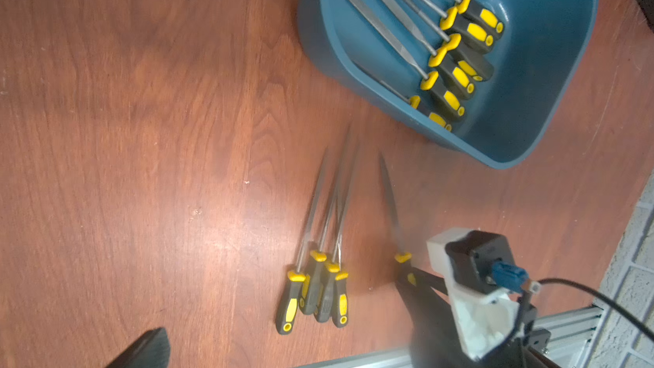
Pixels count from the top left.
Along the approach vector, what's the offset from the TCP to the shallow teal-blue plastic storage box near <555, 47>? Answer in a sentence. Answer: Ignoring sideways offset, the shallow teal-blue plastic storage box near <555, 47> is ahead of the fingertips along the tool axis by 7.7 inches.
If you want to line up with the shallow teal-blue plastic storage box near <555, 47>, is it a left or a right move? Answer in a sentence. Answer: For alignment with the shallow teal-blue plastic storage box near <555, 47>, the direction of travel is right.
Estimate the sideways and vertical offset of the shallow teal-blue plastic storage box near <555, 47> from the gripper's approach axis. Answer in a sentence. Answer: Aligning the claw with the shallow teal-blue plastic storage box near <555, 47> in the end effector's frame takes 9.2 inches to the right and 3.3 inches up.
